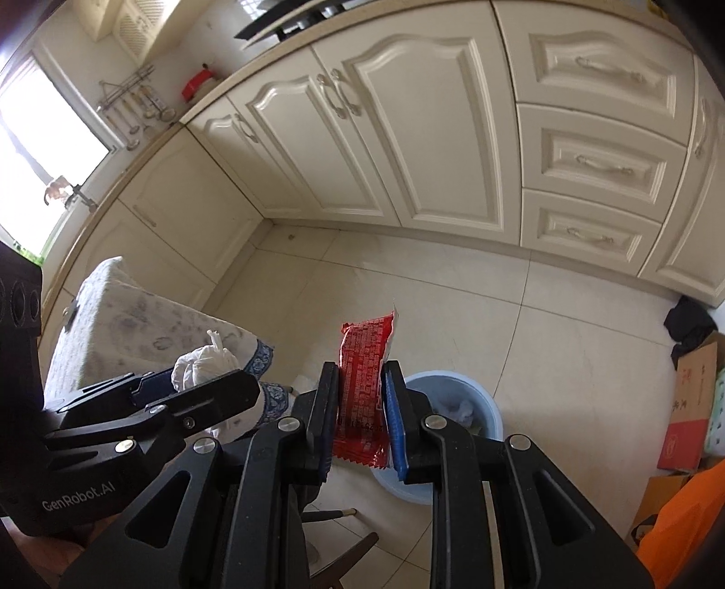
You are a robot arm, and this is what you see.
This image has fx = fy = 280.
Is a red foil snack wrapper visible? Reply YES or NO.
Answer: YES
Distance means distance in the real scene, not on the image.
What's the straight distance from the spot at pixel (x=230, y=298) over to the spot at pixel (x=312, y=93)? No need to be exact.
Answer: 38 inches
Is the distance from the camera to the bin at pixel (x=453, y=390) greater than the distance to the spot at pixel (x=252, y=298)? Reply YES or NO.
Answer: NO
